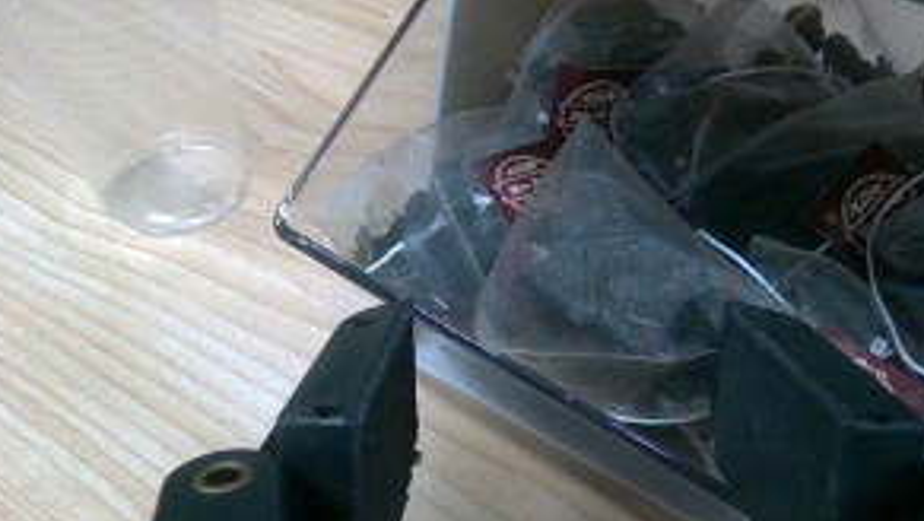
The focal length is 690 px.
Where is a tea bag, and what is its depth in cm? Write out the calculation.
Location: (608, 287)
Edge pixels: (571, 389), (669, 207)
Size in pixels = √((669 - 571)² + (389 - 207)²) = 207 px
Real size ≈ 3.5 cm
Depth = focal length × real size / size in pixels = 690 × 3.5 / 207 = 11.7 cm
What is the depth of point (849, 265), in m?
0.117
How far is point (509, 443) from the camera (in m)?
0.184
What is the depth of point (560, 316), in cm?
11.6
